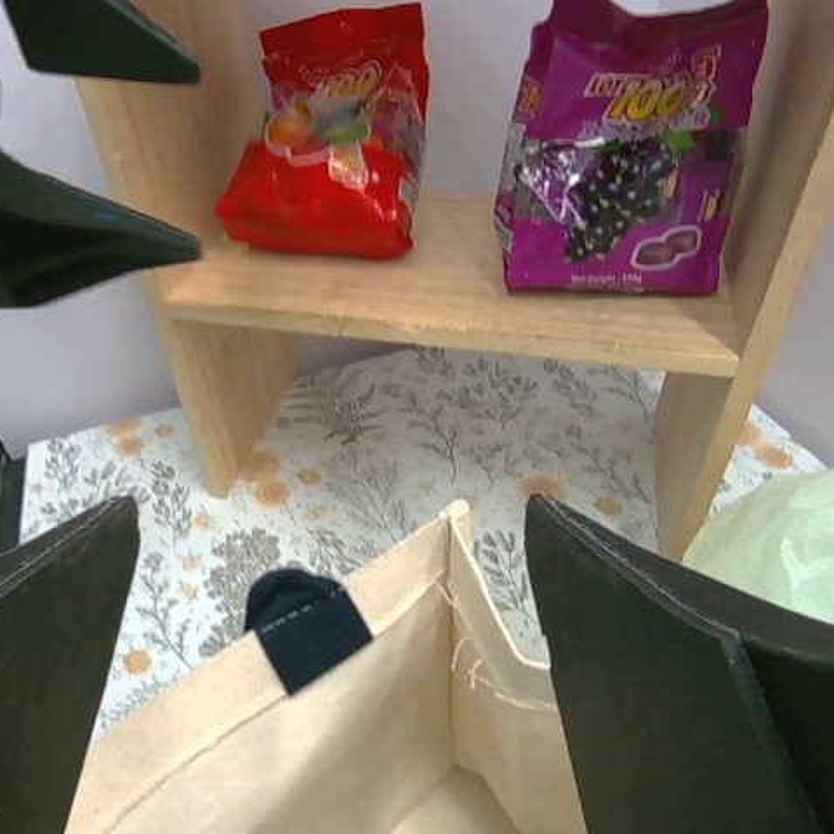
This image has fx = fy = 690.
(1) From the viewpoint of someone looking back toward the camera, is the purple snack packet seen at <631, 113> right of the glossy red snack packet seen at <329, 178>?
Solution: No
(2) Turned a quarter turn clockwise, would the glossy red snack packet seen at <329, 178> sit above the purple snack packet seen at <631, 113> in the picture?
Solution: Yes
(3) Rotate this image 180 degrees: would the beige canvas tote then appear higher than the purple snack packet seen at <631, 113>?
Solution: Yes
